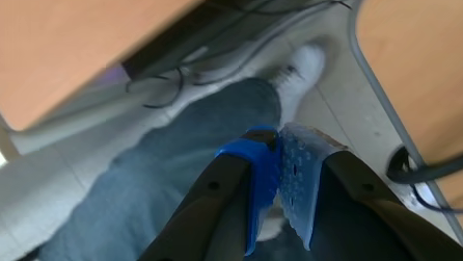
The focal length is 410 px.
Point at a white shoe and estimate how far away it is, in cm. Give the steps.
Location: (295, 80)
Edge pixels: (278, 70), (309, 90)
Apparent size = sqrt((309 - 278)^2 + (90 - 70)^2) = 37 px
Real size ≈ 9.8 cm
Distance = focal length * real size / apparent size = 410 * 9.8 / 37 = 108.6 cm
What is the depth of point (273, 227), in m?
1.287
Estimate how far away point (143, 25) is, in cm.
46.0
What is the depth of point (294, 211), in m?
0.122
